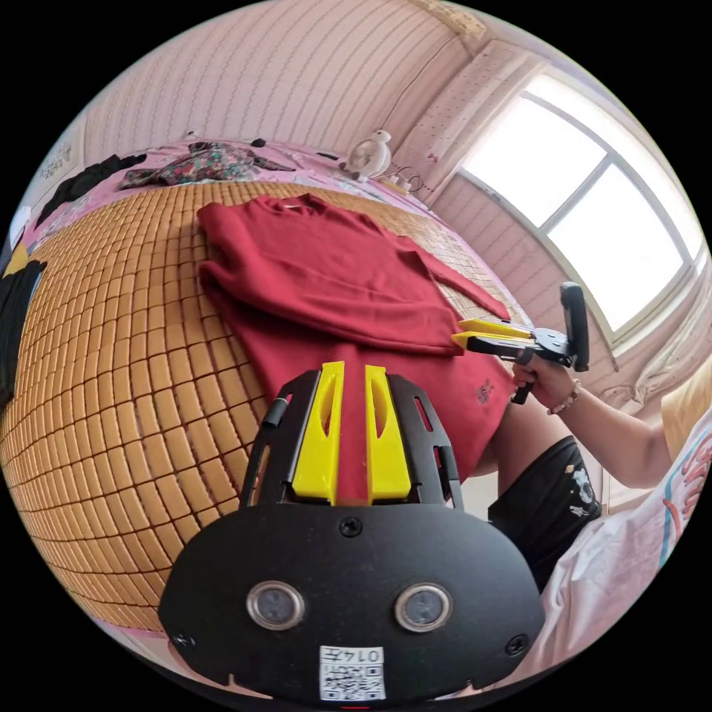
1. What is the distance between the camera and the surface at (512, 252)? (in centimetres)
118.0
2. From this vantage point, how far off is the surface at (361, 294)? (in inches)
13.2
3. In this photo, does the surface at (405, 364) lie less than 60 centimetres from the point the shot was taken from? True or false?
True
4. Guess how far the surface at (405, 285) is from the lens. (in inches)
15.8
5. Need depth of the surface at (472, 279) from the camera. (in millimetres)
676
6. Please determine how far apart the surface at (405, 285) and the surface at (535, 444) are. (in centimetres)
40.9
